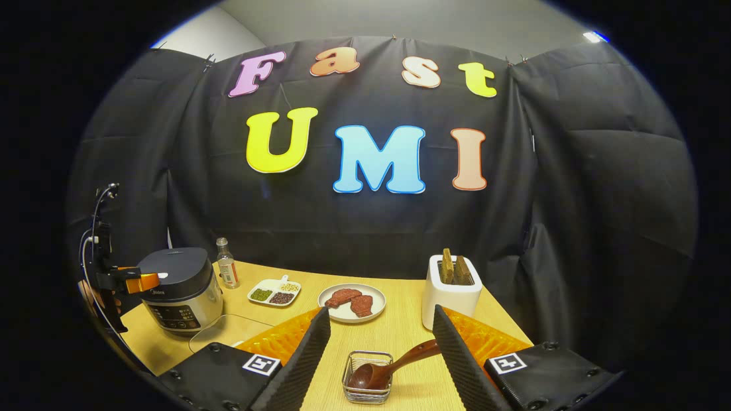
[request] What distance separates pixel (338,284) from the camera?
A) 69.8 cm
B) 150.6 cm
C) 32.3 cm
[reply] A
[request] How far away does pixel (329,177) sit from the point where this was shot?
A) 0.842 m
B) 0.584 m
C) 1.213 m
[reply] A
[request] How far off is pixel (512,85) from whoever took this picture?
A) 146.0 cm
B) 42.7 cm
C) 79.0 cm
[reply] C
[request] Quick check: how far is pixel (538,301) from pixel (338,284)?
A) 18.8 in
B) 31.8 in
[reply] B
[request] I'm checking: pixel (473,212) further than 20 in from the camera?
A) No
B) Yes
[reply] B
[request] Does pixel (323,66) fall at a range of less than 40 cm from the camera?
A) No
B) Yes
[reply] A
